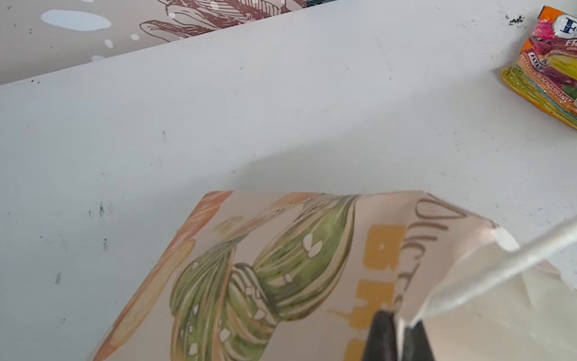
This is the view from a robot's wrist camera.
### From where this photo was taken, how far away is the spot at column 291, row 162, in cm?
The range from the camera to the spot at column 291, row 162 is 43.7 cm.

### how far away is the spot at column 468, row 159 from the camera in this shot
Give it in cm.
Along the camera's viewing axis, the spot at column 468, row 159 is 39.3 cm out.

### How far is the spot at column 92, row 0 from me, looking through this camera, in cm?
The distance from the camera to the spot at column 92, row 0 is 52.5 cm.

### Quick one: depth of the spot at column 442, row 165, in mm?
The spot at column 442, row 165 appears at a camera distance of 397 mm.

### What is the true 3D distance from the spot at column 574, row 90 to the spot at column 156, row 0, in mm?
The spot at column 156, row 0 lies at a distance from the spot at column 574, row 90 of about 524 mm.

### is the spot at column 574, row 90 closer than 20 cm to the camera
no

